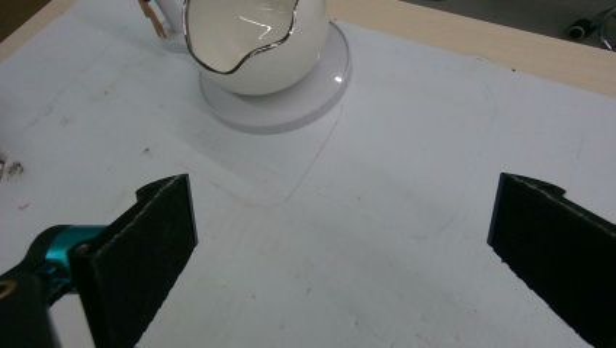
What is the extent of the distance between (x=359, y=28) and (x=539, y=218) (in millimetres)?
341

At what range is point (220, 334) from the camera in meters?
0.24

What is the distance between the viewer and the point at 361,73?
33.6 centimetres

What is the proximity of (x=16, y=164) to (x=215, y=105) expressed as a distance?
0.24 m

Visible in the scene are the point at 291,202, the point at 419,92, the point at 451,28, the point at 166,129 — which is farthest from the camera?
the point at 451,28

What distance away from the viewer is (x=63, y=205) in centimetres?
31.8

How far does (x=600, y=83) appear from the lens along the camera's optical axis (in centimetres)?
31.0

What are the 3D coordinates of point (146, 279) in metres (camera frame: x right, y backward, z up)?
(-0.035, -0.068, -0.023)

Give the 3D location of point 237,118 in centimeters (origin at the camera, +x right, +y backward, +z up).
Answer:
(-7.1, -31.9, 5.6)

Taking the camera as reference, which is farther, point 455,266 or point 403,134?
point 403,134

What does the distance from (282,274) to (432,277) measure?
11.7cm

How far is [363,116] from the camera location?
0.31 meters

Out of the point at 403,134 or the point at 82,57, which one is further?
the point at 82,57

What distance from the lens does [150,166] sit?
1.058ft

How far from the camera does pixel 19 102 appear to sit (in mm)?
397

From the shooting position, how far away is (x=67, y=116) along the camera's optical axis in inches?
14.66

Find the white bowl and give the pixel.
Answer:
[250, 44]

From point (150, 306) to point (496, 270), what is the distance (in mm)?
248
